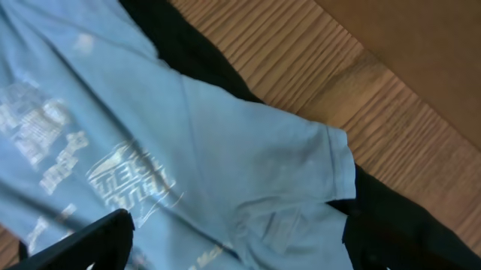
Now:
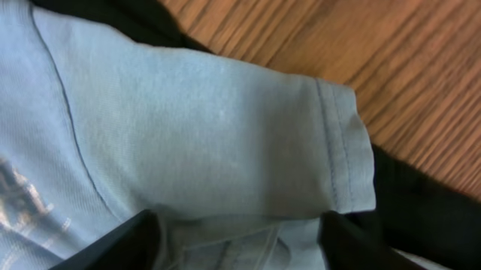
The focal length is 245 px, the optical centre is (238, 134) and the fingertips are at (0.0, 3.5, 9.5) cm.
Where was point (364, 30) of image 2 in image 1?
[350, 99]
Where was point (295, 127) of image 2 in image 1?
[314, 148]
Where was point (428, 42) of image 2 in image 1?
[385, 109]
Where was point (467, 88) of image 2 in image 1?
[407, 137]
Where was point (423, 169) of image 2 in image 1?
[384, 181]
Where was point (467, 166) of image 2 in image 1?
[408, 182]
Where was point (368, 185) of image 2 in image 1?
[352, 184]
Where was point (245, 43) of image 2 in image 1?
[284, 99]
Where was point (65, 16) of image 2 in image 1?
[196, 80]
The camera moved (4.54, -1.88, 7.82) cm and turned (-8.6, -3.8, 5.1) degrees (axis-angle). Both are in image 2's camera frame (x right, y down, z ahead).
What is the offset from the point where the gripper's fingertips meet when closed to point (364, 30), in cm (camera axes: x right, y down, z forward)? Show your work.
In image 1: (350, 99)
Lens distortion: small, but there's too little parallax to triangulate reliably
Estimated depth ≈ 11.9 cm
Right of the camera = (x - centre x) * depth / focal length = (364 - 238) * 11.9 / 245 = 6.1 cm
Down from the camera = (y - centre y) * depth / focal length = (30 - 134) * 11.9 / 245 = -5.1 cm
From the fingertips = (right, down, depth) - fingertips = (6.1, -5.1, 11.9) - (0.0, 3.5, 9.5) = (6.1, -8.6, 2.4) cm
If I closed now, would that point be between the fingertips? no
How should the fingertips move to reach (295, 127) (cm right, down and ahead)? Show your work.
In image 1: (314, 148)
Lens distortion: small
Corrected for the turn = (314, 148) rotated by (8.6, 3.8, -5.1) degrees = (332, 103)
Disparity in x = 332 - 295 = 37 px
Pixels from centre = 332 - 238 = 94 px
Depth = (focal length * move right - pixels from centre * move ahead) / disparity = (245 * 4.54 - 94 * 7.82) / 37 = (1112.3 - 735.08) / 37 = 377.22 / 37 = 10.2 cm
Right of the camera = (x - centre x) * depth / focal length = (295 - 238) * 10.2 / 245 = 2.4 cm
Down from the camera = (y - centre y) * depth / focal length = (127 - 134) * 10.2 / 245 = -0.3 cm
From the fingertips = (right, down, depth) - fingertips = (2.4, -0.3, 10.2) - (0.0, 3.5, 9.5) = (2.4, -3.8, 0.7) cm
If I closed now, would that point be between the fingertips? no
